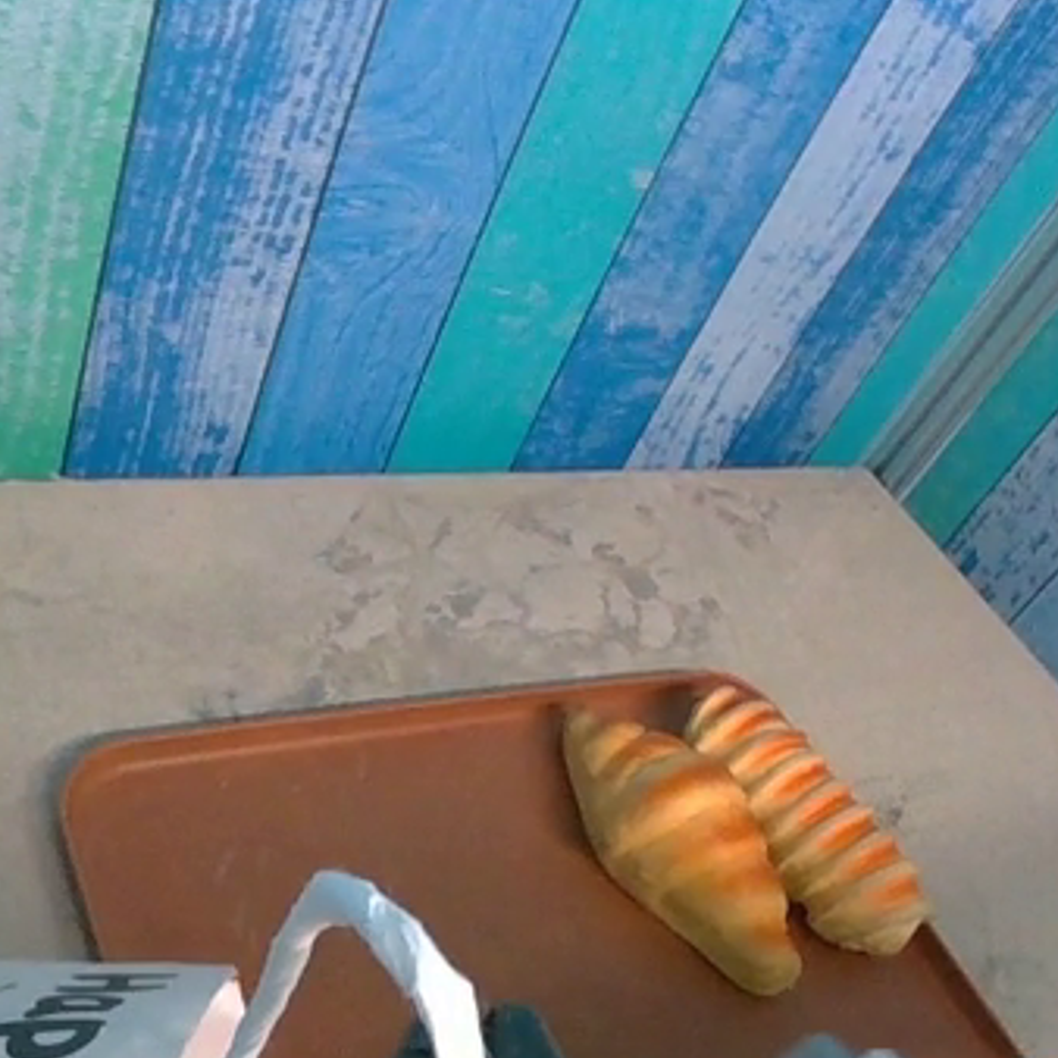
Q1. Okay, and how long is the ridged fake bread at 671,834? Give it in centimetres. No need to be exact.
A1. around 13 cm

Q2. How wide is the ridged fake bread at 671,834 from the gripper's point of view? Give it in centimetres. No need to be exact.
A2. around 7 cm

Q3. Where along the depth axis is the brown tray, counting from the camera? Give it in centimetres. No need to be exact.
A3. around 47 cm

Q4. So how far away from us is the ridged fake bread at 671,834 in this picture? Give it in centimetres. No need to be exact.
A4. around 52 cm

